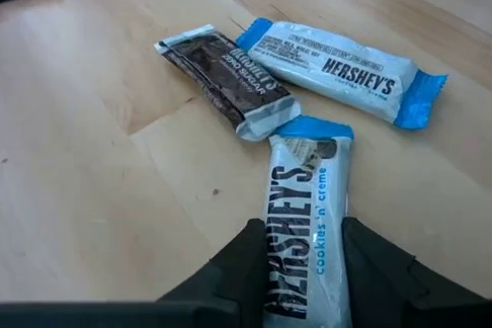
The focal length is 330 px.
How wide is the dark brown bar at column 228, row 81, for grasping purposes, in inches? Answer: 1.0 inches
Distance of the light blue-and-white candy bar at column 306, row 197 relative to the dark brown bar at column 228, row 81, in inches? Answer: 2.4 inches
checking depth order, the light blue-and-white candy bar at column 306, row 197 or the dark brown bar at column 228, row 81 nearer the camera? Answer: the light blue-and-white candy bar
